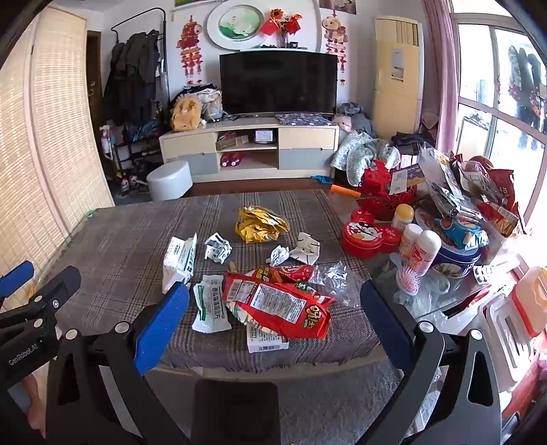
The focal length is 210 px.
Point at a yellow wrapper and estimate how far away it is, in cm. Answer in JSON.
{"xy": [259, 224], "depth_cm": 50.4}
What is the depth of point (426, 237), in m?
0.363
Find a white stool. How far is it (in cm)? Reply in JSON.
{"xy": [170, 181], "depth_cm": 135.1}
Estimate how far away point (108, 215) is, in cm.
66.1
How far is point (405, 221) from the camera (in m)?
0.455
